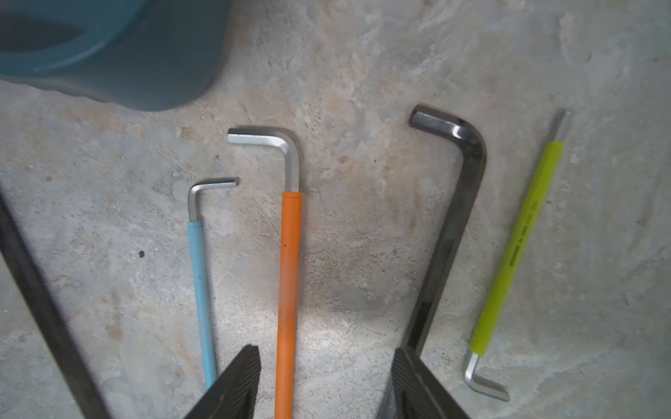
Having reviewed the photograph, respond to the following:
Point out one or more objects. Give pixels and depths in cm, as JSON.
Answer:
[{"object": "lime-green hex key", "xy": [516, 254], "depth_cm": 13.5}, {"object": "orange hex key", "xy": [288, 275], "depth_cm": 13.4}, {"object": "black hex key", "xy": [454, 232], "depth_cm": 13.4}, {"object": "thin blue hex key", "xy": [199, 275], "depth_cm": 14.0}]

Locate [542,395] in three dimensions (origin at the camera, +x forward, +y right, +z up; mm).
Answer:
(148, 137, -103)

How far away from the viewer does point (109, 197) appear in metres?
0.143

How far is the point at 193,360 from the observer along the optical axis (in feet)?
0.488

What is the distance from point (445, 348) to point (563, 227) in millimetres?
99

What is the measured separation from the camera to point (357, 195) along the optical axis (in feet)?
0.463

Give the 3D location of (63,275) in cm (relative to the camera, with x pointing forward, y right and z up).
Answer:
(14.6, -16.4, -3.1)

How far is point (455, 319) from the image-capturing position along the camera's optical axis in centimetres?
14.6

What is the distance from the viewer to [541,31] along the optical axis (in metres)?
0.135

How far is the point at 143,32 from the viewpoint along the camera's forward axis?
7.7 centimetres

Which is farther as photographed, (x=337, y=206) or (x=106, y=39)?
(x=337, y=206)

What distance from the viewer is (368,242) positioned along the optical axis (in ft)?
0.469

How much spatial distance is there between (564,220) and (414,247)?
0.299ft

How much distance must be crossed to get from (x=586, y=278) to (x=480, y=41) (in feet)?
0.483

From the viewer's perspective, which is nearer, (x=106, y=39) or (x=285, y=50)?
(x=106, y=39)

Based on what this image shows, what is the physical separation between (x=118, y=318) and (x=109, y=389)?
0.045m

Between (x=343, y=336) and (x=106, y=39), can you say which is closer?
(x=106, y=39)

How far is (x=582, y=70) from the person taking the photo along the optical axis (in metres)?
0.136
